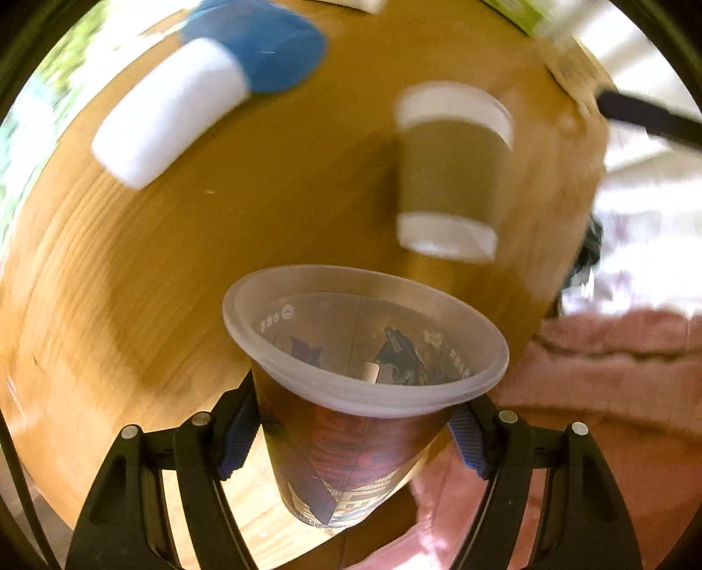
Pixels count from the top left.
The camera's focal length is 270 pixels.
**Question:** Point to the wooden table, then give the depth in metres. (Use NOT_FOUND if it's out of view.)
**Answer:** 132,285, 0.132 metres

